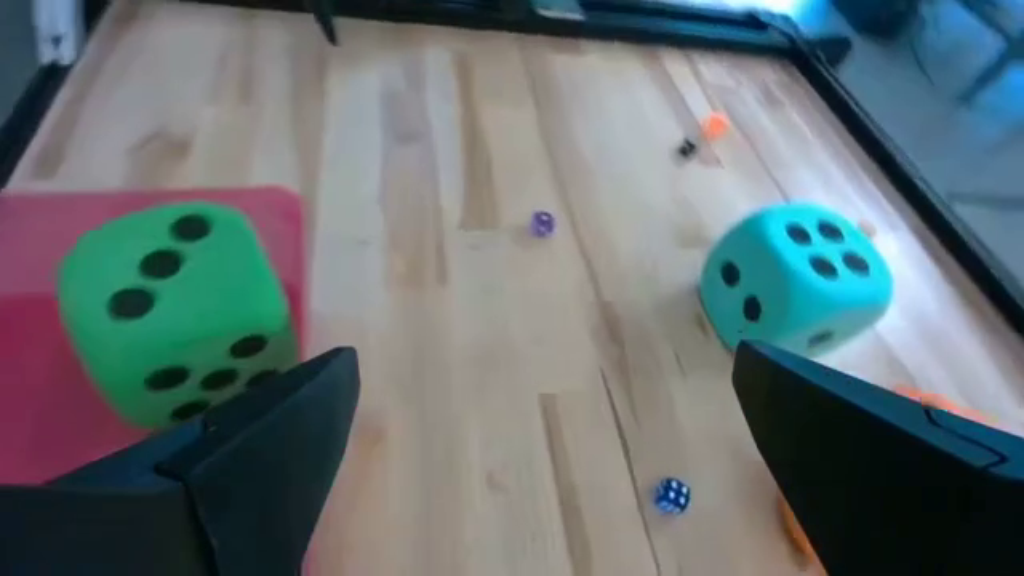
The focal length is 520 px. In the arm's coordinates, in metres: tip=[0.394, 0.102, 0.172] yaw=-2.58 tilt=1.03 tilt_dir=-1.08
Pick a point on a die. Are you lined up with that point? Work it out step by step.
Die: at (176, 319)
Spot straight below the gripper: (487, 557)
Gap right in the image: about -0.134 m
Gap up in the image: about 0.064 m
Image right, in the arm's axes = (cos(yaw), sin(yaw)) = (cos(-2.58), sin(-2.58)) = (-0.846, -0.533)
Image up, in the arm's axes = (-sin(yaw), cos(yaw)) = (0.533, -0.846)
Move = gap right * image right + gap up * image up = -0.134 * (-0.846, -0.533) + 0.064 * (0.533, -0.846) = (0.147, 0.017) m
Target = tip + move = (0.394, 0.102) + (0.147, 0.017) = (0.541, 0.119) m
Length of the move = sqrt(0.147^2 + 0.017^2) = 0.148 m
Lined up (within 0.02 m)? 0.148 >= 0.02, so no
